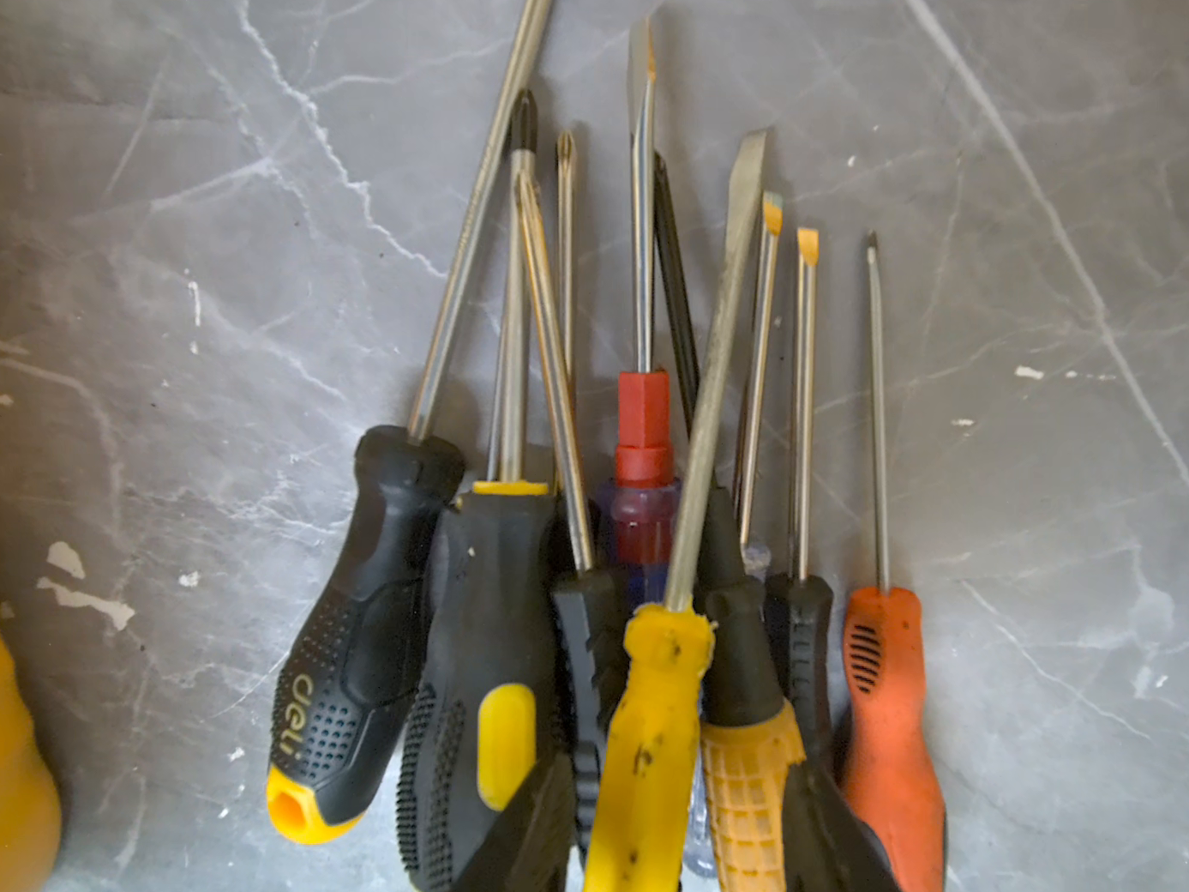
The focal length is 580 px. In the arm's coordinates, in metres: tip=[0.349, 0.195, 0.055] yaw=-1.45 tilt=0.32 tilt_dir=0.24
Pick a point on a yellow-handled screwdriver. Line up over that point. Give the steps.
Yellow-handled screwdriver: at (650, 729)
Spot straight below the gripper: (661, 792)
Error right in the image ≈ -0.002 m
Error up in the image ≈ 0.009 m
Image right, in the arm's axes = (cos(yaw), sin(yaw)) = (cos(-1.45), sin(-1.45)) = (0.121, -0.993)
Image up, in the arm's axes = (-sin(yaw), cos(yaw)) = (0.993, 0.121)
Move = error right × image right + error up × image up = -0.002 × (0.121, -0.993) + 0.009 × (0.993, 0.121) = (0.009, 0.003) m
New position = tip + move = (0.349, 0.195) + (0.009, 0.003) = (0.358, 0.198) m
Distance to move = √(0.009² + 0.003²) = 0.009 m
Lined up already (within 0.02 m)? 0.009 < 0.02, so yes
